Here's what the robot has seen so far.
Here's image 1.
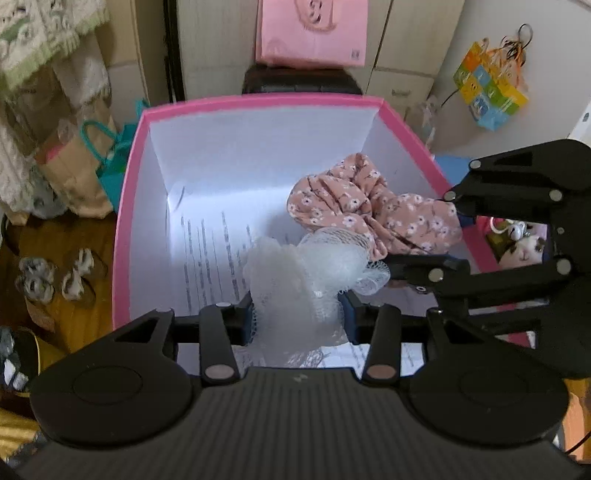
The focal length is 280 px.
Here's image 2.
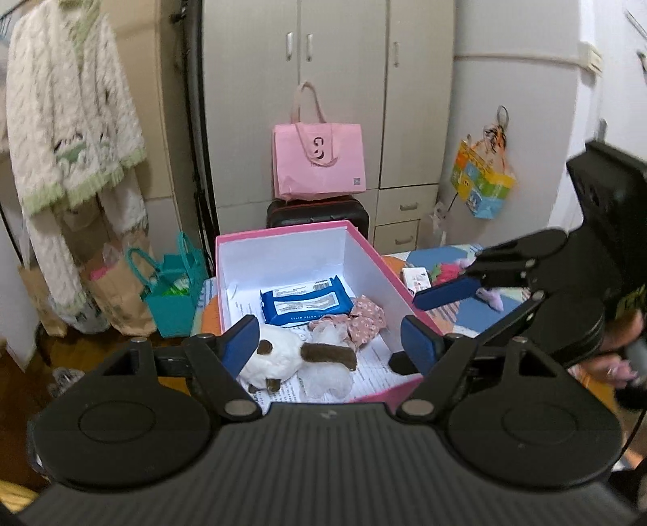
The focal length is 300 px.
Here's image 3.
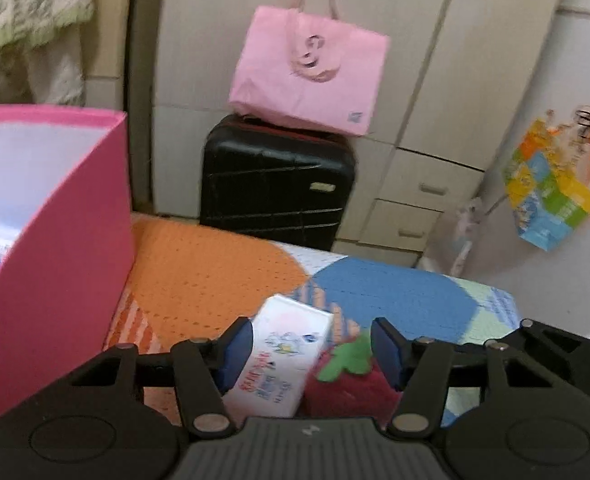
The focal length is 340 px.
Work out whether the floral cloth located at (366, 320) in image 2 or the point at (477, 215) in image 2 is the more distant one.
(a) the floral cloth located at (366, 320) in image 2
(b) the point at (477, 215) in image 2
b
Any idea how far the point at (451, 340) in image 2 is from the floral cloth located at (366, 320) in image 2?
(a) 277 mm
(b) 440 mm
a
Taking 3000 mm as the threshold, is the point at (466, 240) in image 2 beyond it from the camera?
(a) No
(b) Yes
a
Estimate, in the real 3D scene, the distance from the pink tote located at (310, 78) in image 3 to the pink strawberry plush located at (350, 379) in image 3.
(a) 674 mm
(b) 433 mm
a
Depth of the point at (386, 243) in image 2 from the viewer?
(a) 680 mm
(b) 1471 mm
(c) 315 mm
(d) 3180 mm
b
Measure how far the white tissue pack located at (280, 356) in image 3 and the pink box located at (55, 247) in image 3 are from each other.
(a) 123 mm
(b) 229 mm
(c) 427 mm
a
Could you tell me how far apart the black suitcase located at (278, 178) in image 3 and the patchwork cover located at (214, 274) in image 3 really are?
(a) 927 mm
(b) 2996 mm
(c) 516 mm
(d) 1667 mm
c
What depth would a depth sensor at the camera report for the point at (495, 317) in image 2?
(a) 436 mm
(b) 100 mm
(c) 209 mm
a
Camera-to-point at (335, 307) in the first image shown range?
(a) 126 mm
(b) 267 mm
a
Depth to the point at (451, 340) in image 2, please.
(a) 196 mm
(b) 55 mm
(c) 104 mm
c
